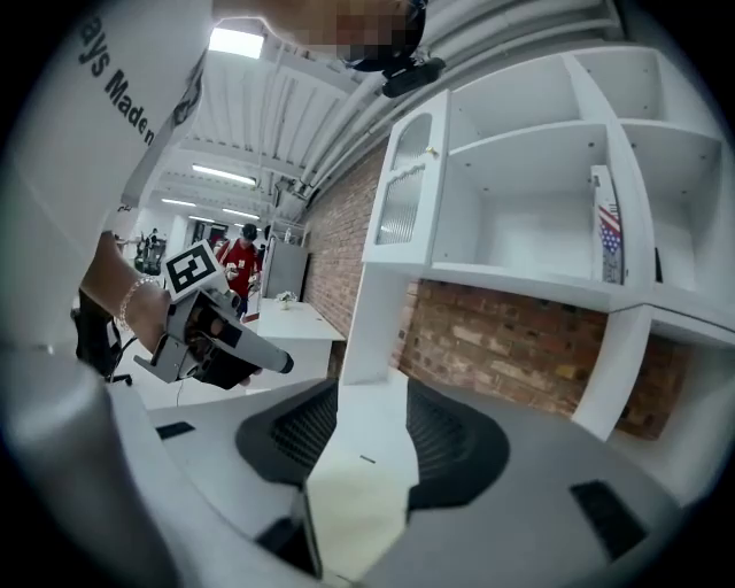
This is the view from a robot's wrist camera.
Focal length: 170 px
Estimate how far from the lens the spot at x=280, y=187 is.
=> That's 285 cm.
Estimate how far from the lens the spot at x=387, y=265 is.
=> That's 56 cm.
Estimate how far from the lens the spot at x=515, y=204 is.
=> That's 41 cm.
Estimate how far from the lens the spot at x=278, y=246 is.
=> That's 219 cm.
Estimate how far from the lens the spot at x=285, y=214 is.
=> That's 426 cm.
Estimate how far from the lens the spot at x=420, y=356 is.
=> That's 72 cm.
